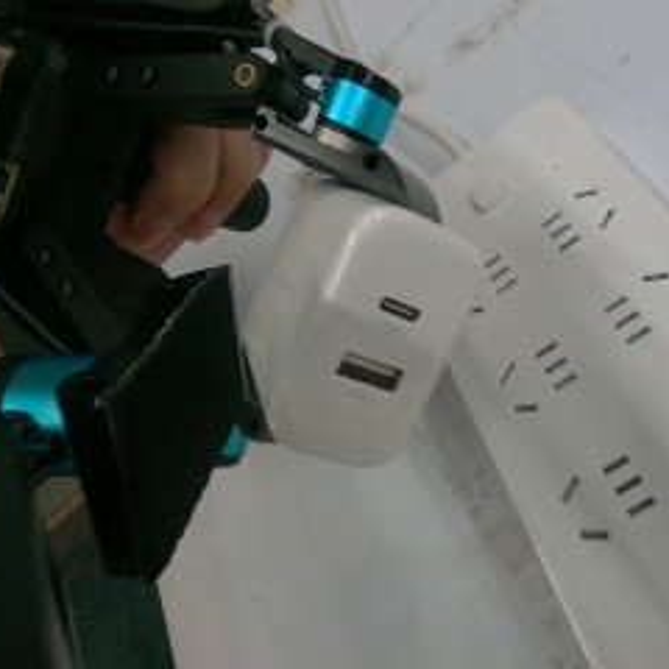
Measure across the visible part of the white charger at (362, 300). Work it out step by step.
Actual size ≈ 4.8 cm
Edge pixels: (293, 448), (405, 211)
Size in the image = sqrt((405 - 293)^2 + (448 - 211)^2) = 262 px
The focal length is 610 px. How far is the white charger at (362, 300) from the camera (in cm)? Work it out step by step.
Distance from the camera = focal length * actual size / size in the image = 610 * 4.8 / 262 = 11.2 cm
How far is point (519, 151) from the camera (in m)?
0.231
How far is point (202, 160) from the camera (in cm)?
18.4
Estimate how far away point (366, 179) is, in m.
0.122
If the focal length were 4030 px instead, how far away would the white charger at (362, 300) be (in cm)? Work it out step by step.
Distance from the camera = focal length * actual size / size in the image = 4030 * 4.8 / 262 = 73.8 cm
